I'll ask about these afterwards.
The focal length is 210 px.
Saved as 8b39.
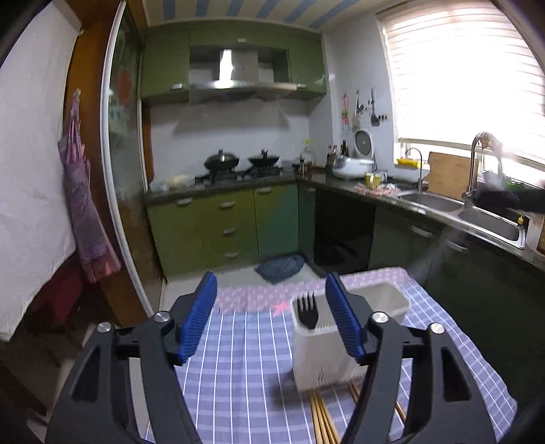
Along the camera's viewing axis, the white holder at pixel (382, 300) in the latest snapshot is 247 mm out.
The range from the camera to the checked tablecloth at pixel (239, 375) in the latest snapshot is 276 mm.
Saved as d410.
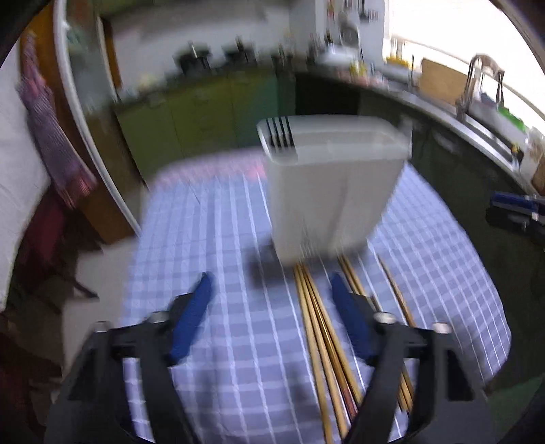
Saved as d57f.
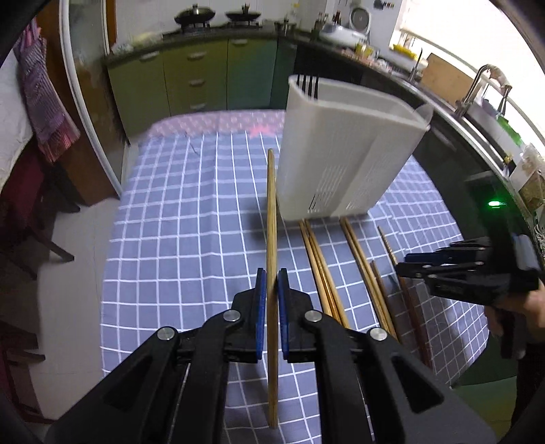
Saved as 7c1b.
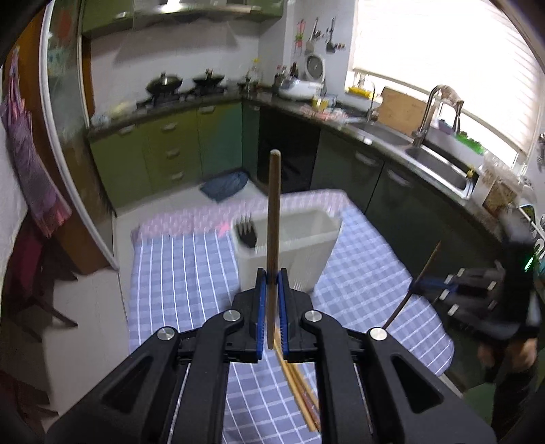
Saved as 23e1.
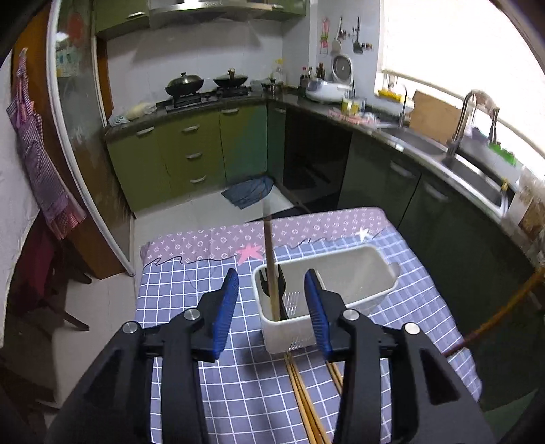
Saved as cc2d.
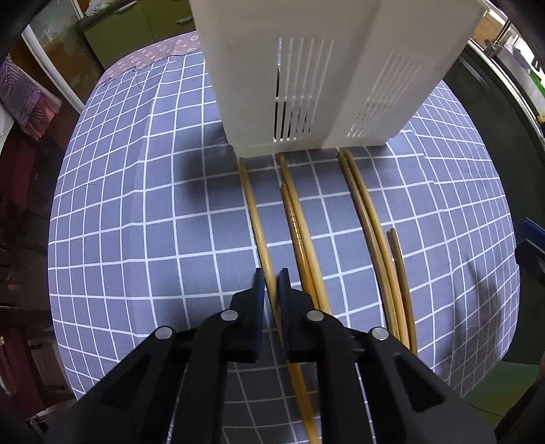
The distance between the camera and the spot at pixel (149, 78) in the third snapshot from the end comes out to 1333 mm.
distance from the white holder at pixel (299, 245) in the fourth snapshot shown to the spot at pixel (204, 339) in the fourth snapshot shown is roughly 206 mm
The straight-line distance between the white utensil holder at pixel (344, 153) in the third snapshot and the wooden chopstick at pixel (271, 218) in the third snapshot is 94 mm.
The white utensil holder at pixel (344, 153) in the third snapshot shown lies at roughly 176 mm from the camera.
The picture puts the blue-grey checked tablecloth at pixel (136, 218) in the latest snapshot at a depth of 140 mm.
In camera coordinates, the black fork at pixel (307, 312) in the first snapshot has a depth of 246 mm.
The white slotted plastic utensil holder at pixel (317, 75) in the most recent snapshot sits 80 mm from the camera.
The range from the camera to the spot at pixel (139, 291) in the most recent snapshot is 126 mm.
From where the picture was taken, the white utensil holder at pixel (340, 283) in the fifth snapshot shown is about 245 mm away.
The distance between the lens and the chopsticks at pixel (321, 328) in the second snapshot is 211 mm.
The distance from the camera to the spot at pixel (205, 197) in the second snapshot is 372 mm.
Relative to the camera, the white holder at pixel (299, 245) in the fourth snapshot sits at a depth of 261 mm.
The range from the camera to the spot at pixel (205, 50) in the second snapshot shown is 1180 mm.
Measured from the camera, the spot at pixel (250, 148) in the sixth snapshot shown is 138 mm away.
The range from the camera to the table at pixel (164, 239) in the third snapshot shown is 232 mm.
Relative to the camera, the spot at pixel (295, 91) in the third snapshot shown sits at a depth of 141 mm.
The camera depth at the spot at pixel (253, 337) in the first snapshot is 361 mm.
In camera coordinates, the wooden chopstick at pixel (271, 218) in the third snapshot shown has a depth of 149 mm.
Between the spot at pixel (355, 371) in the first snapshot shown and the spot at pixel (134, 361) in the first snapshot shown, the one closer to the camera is the spot at pixel (355, 371) in the first snapshot shown.
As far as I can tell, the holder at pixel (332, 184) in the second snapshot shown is 180 mm from the camera.
